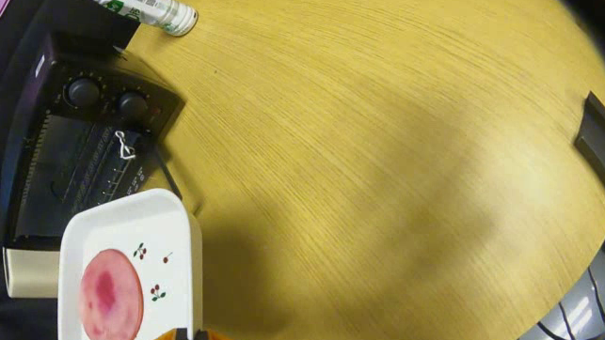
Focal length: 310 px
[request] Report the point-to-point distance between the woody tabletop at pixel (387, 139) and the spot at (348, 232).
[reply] That's roughly 3.5 inches.
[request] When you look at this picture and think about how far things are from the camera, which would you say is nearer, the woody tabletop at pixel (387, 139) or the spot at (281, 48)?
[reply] The nearer one is the woody tabletop at pixel (387, 139).
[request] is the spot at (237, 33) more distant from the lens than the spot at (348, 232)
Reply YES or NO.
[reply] YES
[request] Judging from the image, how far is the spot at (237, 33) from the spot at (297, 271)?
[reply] ~13.0 inches
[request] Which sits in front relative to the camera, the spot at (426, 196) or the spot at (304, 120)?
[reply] The nearer one is the spot at (426, 196).
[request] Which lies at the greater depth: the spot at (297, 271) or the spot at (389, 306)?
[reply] I'd go with the spot at (297, 271).
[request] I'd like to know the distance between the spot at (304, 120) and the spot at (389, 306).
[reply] It comes to 7.7 inches.
